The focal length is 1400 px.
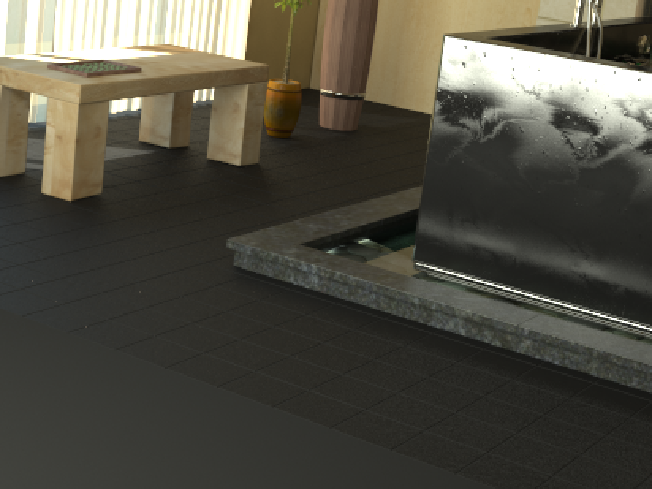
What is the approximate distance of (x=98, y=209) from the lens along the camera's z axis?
4.65 m

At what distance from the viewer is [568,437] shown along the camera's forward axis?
3.23m

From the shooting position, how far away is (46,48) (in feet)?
18.8

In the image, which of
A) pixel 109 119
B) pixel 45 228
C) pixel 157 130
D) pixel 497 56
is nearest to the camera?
pixel 497 56

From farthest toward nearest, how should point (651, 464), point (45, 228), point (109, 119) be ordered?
point (109, 119)
point (45, 228)
point (651, 464)

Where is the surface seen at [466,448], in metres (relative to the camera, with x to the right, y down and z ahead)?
(0.30, 0.44, 3.09)

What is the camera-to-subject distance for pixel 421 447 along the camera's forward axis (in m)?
3.07

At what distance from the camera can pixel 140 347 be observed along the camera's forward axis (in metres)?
3.45

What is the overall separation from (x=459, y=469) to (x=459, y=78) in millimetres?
1505

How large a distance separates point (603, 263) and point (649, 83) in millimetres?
527

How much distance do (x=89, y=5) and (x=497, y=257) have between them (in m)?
2.52

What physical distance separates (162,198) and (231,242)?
789 millimetres

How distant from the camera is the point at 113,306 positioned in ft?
12.2

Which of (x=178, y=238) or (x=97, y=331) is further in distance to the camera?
(x=178, y=238)

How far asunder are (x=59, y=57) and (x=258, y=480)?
2693 mm

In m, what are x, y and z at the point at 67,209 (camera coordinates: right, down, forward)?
(-0.85, -0.11, 4.60)

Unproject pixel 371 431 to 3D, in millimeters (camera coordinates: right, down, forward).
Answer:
(99, 412, 3121)

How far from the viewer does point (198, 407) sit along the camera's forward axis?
313 centimetres

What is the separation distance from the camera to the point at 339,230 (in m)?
4.45

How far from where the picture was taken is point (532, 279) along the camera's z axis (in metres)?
4.12

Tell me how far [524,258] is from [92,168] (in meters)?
1.55

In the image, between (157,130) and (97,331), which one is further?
(157,130)

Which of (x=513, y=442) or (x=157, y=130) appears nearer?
(x=513, y=442)
